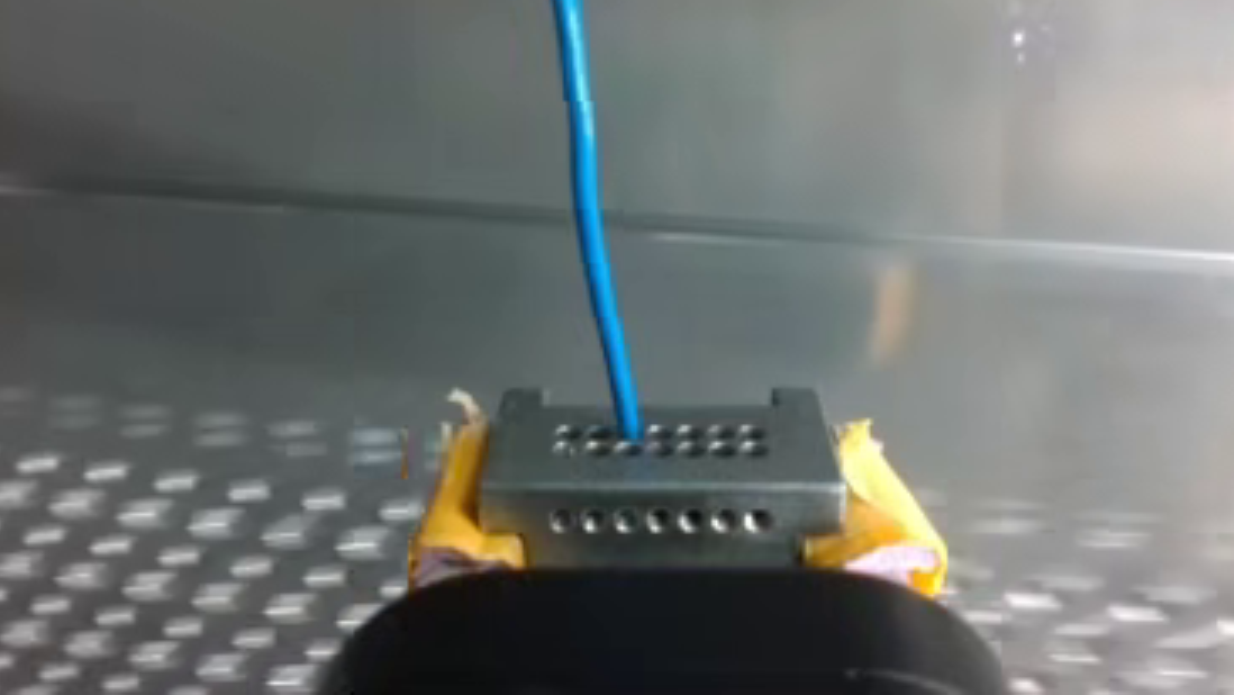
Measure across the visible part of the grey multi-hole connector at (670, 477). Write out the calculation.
Physical size ≈ 3.9 cm
Opposite edges: (483, 477), (841, 477)
Apparent size = 841 − 483 = 358 px
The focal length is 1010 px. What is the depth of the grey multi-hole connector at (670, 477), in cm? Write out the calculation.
Distance from the camera = focal length × physical size / apparent size = 1010 × 3.9 / 358 = 11.0 cm
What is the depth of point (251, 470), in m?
0.24
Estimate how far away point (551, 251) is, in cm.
21.3
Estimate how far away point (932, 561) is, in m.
0.11
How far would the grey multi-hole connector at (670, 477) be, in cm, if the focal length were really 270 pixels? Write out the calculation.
Distance from the camera = focal length × physical size / apparent size = 270 × 3.9 / 358 = 2.9 cm
